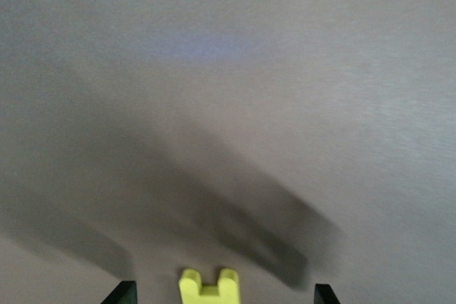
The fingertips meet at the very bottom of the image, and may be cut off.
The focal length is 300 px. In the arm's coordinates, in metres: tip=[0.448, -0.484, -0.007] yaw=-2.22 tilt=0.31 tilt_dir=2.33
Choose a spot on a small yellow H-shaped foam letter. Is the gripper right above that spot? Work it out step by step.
Small yellow H-shaped foam letter: pixel (200, 298)
Spot straight below the gripper: (226, 298)
Offset right in the picture ≈ -0.013 m
Offset up in the picture ≈ 0.005 m
Picture right, in the arm's axes = (cos(yaw), sin(yaw)) = (cos(-2.22), sin(-2.22)) = (-0.605, -0.797)
Picture up, in the arm's axes = (-sin(yaw), cos(yaw)) = (0.797, -0.605)
Move = offset right · picture right + offset up · picture up = -0.013 · (-0.605, -0.797) + 0.005 · (0.797, -0.605) = (0.012, 0.007) m
Target = tip + move = (0.448, -0.484) + (0.012, 0.007) = (0.460, -0.477) m
Length of the move = √(0.012² + 0.007²) = 0.014 m
Lined up (within 0.02 m)? 0.014 < 0.02, so yes
